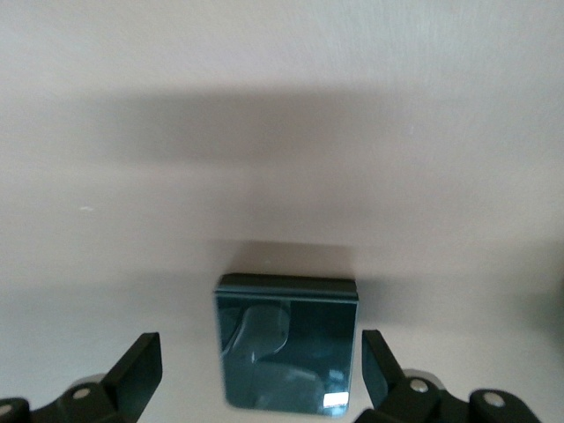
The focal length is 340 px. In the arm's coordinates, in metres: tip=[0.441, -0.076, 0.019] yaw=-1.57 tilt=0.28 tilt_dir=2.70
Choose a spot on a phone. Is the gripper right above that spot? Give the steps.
Phone: pixel (286, 344)
Going straight down, the gripper lands at: (265, 322)
Gap right in the picture ~ 0.011 m
Gap up in the picture ~ -0.013 m
Picture right, in the arm's axes = (cos(yaw), sin(yaw)) = (cos(-1.57), sin(-1.57)) = (0.001, -1.000)
Picture up, in the arm's axes = (-sin(yaw), cos(yaw)) = (1.000, 0.001)
Move = gap right * picture right + gap up * picture up = 0.011 * (0.001, -1.000) + (-0.013) * (1.000, 0.001) = (-0.013, -0.011) m
Target = tip + move = (0.441, -0.076) + (-0.013, -0.011) = (0.428, -0.087) m
Length of the move = sqrt((-0.013)**2 + (-0.011)**2) = 0.017 m
Lined up (within 0.02 m)? 0.017 < 0.02, so yes
